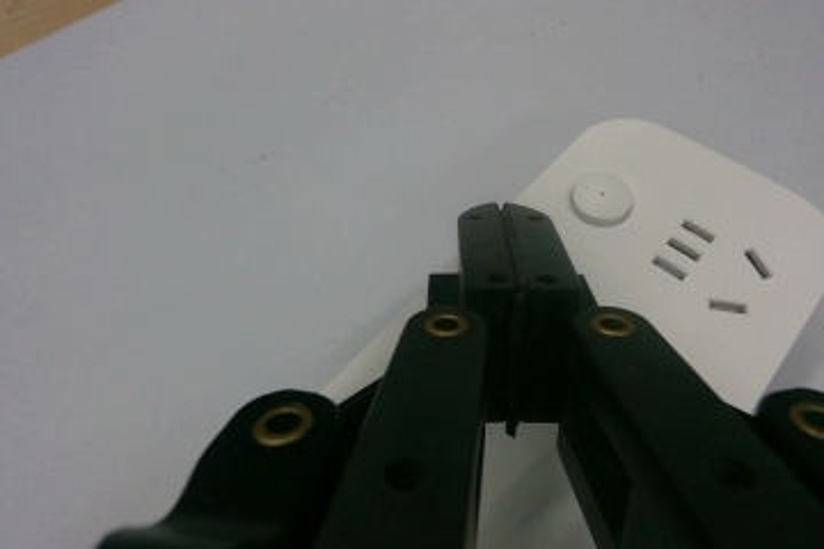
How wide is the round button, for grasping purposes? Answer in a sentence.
My estimate is 0.6 inches.

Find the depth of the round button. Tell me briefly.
About 4.7 inches from the camera.

